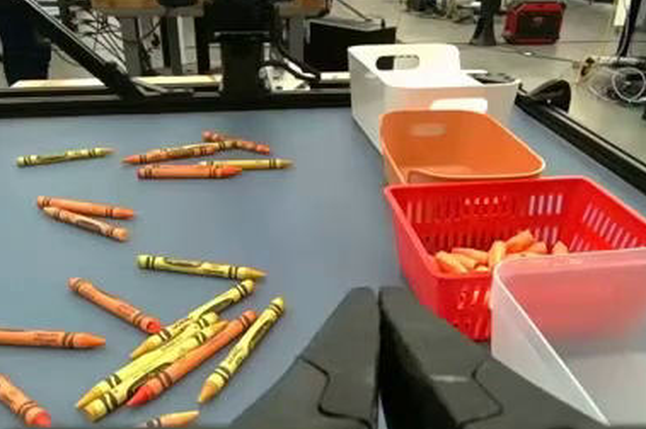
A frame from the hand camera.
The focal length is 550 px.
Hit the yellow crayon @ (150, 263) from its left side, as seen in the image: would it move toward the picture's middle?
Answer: Yes
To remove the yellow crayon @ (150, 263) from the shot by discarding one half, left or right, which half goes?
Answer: Left
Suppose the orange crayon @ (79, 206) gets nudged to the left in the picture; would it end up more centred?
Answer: No
